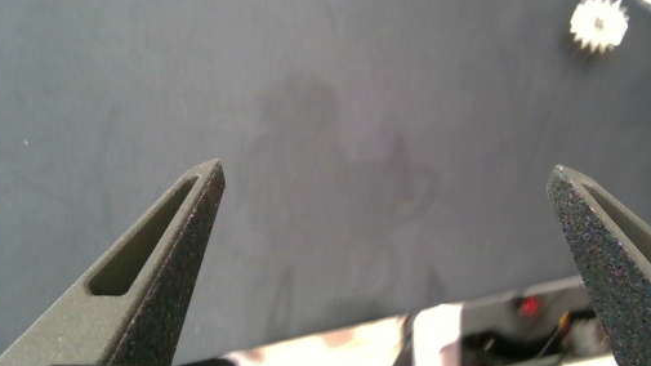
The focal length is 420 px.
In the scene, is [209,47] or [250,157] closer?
[250,157]

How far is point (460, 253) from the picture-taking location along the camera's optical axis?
311mm

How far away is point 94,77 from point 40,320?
33.1cm

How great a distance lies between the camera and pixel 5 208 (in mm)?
331

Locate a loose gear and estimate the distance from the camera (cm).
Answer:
[600,21], 32.3 cm

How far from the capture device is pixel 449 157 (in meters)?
0.33

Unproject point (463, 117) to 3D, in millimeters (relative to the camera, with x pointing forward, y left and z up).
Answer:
(335, -113, 53)

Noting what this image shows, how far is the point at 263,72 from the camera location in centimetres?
34.9

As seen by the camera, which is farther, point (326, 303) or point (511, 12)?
point (511, 12)

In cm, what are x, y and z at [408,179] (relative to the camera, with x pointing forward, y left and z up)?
(32.5, -6.5, 0.3)

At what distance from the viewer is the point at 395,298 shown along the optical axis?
0.31 meters

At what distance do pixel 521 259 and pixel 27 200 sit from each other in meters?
0.38

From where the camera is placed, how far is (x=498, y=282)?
0.30 meters

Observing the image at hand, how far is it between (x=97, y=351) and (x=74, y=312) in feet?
0.04

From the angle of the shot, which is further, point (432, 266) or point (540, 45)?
point (540, 45)

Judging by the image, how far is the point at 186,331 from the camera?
0.31 metres

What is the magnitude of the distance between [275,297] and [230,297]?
0.108ft

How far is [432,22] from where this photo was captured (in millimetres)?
355
